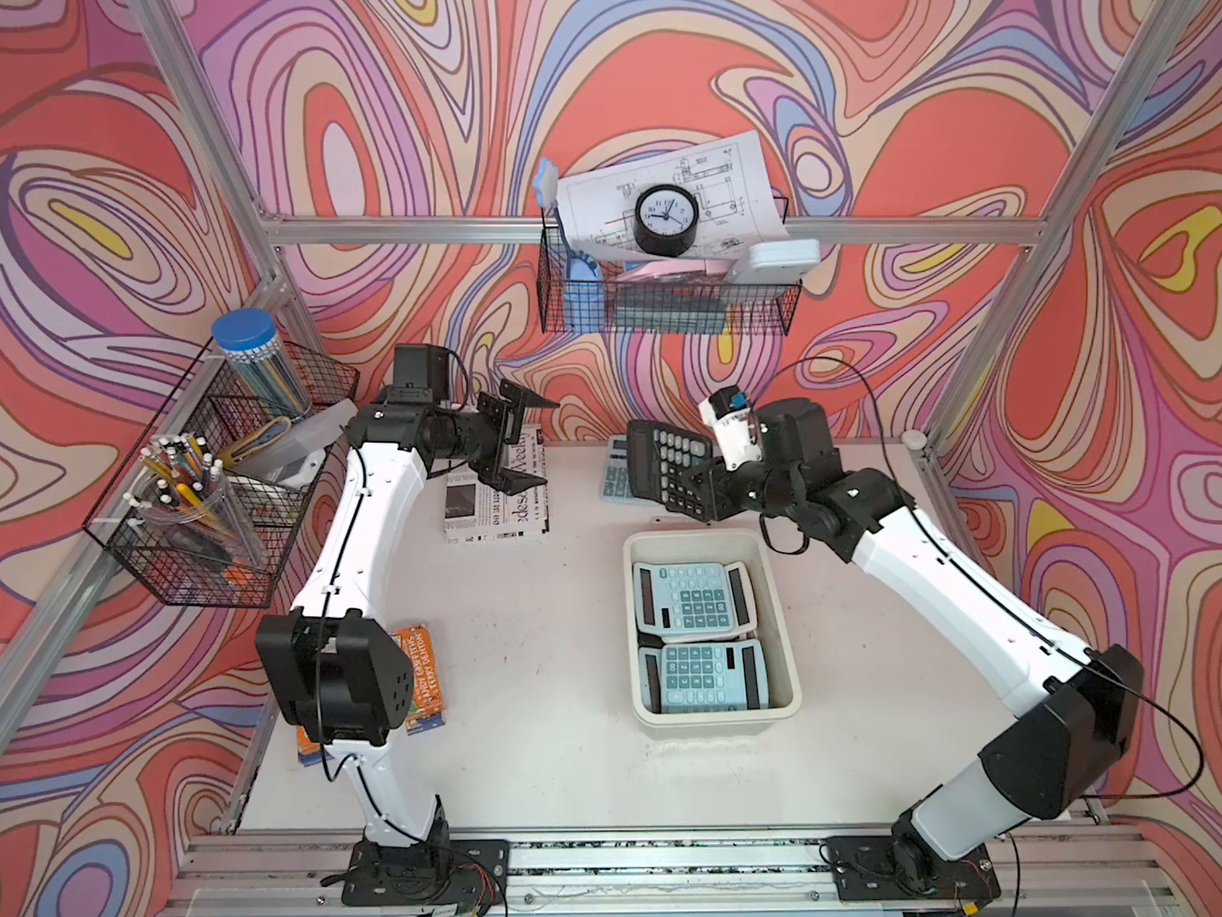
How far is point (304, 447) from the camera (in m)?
0.722
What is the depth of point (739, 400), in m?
0.669
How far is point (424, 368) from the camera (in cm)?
63.6
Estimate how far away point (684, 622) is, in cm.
87.8
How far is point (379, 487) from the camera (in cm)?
54.1
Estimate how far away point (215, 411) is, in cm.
77.5
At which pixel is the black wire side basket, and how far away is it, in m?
(210, 508), 0.626 m
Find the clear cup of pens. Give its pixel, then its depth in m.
(183, 491), 0.573 m
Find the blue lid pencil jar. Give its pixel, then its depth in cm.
(275, 381), 75.1 cm
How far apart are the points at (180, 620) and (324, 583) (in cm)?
43.4
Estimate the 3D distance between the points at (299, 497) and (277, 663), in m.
0.320
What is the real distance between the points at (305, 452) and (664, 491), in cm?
45.9
